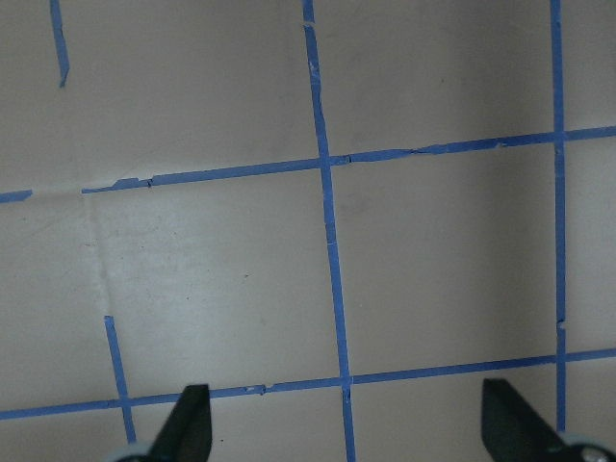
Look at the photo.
depth of point (83, 206) ... 46.5cm
point (418, 26) depth from viewpoint ... 43.6cm
point (372, 303) depth value ... 48.3cm
